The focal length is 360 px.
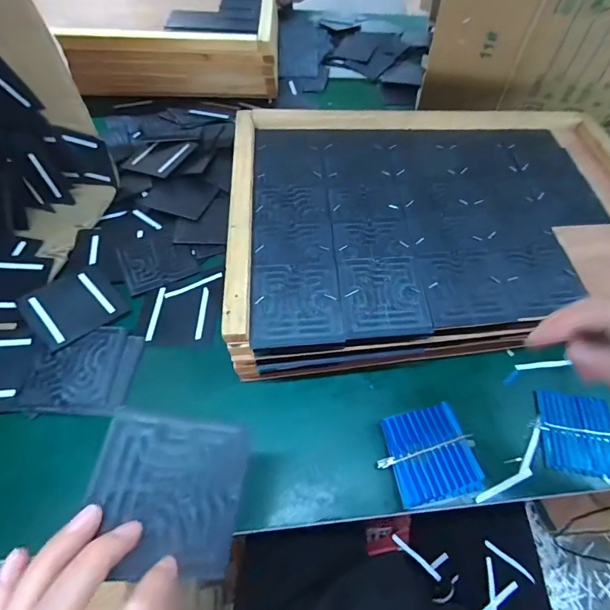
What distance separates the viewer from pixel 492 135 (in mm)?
440

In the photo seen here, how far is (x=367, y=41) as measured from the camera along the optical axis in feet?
2.424

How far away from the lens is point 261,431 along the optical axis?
354mm

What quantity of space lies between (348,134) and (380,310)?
0.251 metres

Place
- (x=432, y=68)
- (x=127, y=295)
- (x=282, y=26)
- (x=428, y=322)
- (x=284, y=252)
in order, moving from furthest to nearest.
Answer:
1. (x=282, y=26)
2. (x=432, y=68)
3. (x=127, y=295)
4. (x=284, y=252)
5. (x=428, y=322)

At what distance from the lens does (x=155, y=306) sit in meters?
0.429

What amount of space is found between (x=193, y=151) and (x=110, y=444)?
43.7 centimetres

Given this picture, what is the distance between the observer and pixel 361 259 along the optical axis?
347mm

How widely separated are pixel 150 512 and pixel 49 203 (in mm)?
431

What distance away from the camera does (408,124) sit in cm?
44.4

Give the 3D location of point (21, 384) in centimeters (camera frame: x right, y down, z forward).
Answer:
(-25.7, 7.0, 38.2)

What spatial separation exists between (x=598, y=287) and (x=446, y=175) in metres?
0.213

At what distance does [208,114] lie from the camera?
609 mm

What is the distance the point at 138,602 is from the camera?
0.189 metres

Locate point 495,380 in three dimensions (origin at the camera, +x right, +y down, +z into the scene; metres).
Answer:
(0.204, 0.079, 0.371)

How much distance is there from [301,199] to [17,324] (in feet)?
1.033

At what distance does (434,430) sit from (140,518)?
23.8cm

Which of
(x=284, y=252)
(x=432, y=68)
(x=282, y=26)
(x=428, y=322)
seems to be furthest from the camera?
(x=282, y=26)

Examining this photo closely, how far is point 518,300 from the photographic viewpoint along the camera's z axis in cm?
32.2

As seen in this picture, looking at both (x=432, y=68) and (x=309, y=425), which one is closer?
(x=309, y=425)

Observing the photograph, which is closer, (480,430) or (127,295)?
(480,430)

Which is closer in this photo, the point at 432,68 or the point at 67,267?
the point at 67,267

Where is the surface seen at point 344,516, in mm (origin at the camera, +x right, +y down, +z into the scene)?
(37, 176, 322)
